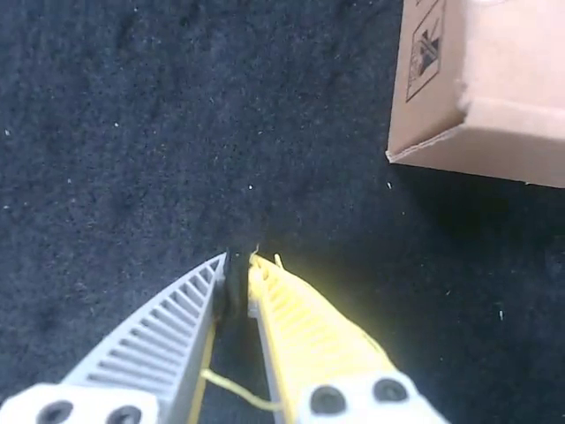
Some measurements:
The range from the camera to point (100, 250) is 13 cm.
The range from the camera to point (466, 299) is 13 cm.
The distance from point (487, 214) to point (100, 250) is 13 cm.
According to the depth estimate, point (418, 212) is 14 cm from the camera.
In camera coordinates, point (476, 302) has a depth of 13 cm.
